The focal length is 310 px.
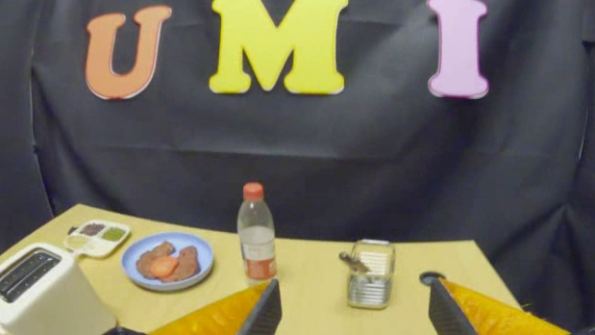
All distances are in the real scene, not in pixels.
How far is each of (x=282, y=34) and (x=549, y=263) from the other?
3.693 feet

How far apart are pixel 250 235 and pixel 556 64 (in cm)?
90.1

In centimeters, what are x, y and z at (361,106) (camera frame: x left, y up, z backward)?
(-15.9, 17.6, -75.2)

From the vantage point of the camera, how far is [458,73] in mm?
676

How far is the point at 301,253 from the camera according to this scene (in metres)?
0.676

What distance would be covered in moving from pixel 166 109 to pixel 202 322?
2.699 feet

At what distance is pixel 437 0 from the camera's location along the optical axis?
626 millimetres

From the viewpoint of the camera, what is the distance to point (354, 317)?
1.516ft

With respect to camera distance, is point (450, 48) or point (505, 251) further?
point (505, 251)

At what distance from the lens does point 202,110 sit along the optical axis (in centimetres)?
80.8

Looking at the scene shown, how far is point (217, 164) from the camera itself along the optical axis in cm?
83.5

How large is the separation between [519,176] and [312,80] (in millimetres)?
658

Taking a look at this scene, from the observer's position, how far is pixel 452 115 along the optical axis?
0.720 metres

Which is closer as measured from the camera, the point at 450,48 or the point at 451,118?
the point at 450,48

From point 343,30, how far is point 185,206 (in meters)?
0.712

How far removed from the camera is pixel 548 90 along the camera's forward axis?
2.015 ft

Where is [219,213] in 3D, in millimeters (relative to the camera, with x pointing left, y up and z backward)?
(229, -151, -873)

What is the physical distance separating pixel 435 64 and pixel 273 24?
17.24 inches

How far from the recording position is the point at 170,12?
743 mm

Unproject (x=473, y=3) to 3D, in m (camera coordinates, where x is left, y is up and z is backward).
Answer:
(-0.441, 0.499, -0.606)

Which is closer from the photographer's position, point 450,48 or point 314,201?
point 450,48
